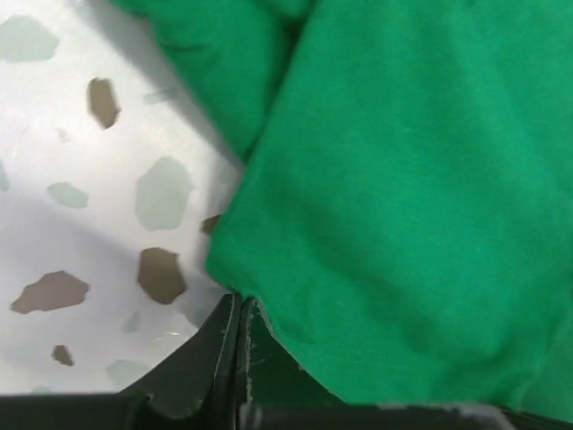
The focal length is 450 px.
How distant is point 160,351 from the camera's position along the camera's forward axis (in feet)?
0.504

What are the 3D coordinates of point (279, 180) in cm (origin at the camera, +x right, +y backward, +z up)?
(-0.2, -14.4, 1.1)

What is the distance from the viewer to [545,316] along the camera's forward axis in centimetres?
20.7

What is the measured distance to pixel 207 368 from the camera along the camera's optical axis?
0.086 metres

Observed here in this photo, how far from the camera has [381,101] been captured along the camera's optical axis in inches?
5.75

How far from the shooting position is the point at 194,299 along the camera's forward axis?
0.154 metres

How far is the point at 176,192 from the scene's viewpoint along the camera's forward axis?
143 millimetres

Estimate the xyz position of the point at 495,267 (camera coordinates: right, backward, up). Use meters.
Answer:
(0.086, -0.190, -0.022)

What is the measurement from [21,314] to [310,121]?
10.6 centimetres

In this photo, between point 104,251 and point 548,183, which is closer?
point 104,251

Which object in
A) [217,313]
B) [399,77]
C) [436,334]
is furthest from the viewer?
[436,334]

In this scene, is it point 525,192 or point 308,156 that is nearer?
point 308,156

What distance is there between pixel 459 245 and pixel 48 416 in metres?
0.170

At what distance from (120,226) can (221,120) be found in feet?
0.149

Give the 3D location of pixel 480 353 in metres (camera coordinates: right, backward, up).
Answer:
(0.086, -0.201, -0.062)

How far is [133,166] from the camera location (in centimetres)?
13.6

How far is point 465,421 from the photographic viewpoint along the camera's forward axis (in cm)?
3.3

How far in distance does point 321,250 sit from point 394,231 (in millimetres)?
27

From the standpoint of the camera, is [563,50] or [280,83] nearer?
[280,83]

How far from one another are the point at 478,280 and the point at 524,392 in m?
0.077

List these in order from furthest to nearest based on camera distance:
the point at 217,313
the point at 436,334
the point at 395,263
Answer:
the point at 436,334, the point at 395,263, the point at 217,313

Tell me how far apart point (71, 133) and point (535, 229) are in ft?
0.584

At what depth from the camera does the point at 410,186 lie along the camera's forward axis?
0.161m
